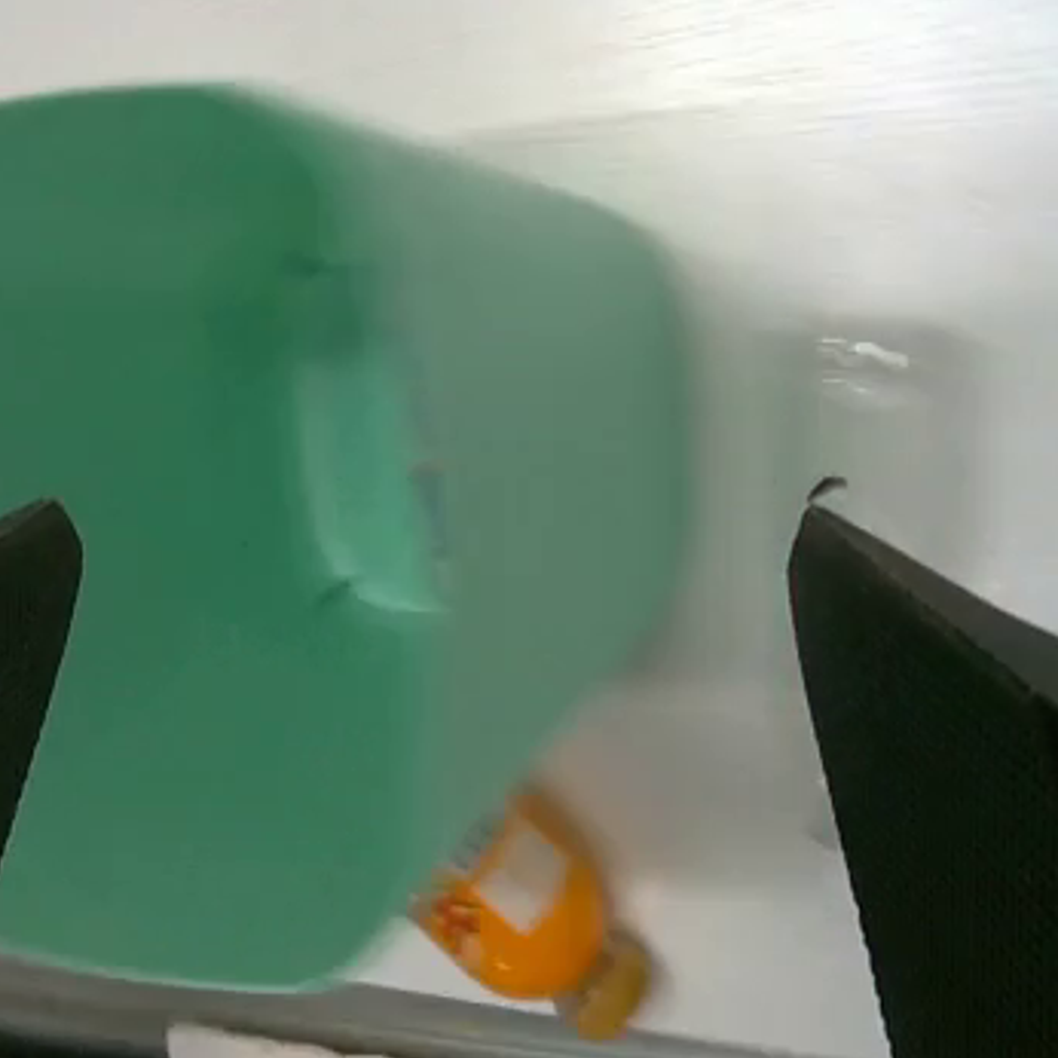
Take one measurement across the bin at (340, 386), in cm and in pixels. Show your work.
True size: about 20.3 cm
Edge pixels: (215, 90), (215, 983)
Apparent size = 983 - 90 = 893 px
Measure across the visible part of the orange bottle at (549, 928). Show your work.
True size: about 6.2 cm
Edge pixels: (491, 987), (601, 876)
Apparent size = sqrt((601 - 491)^2 + (987 - 876)^2) = 156 px
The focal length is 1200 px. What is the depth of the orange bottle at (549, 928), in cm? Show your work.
Distance from the camera = focal length * true size / apparent size = 1200 * 6.2 / 156 = 47.7 cm
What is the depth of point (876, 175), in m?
0.44
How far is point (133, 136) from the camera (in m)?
0.31
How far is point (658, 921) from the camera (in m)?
0.51
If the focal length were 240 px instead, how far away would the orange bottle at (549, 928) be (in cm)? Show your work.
Distance from the camera = focal length * true size / apparent size = 240 * 6.2 / 156 = 9.5 cm
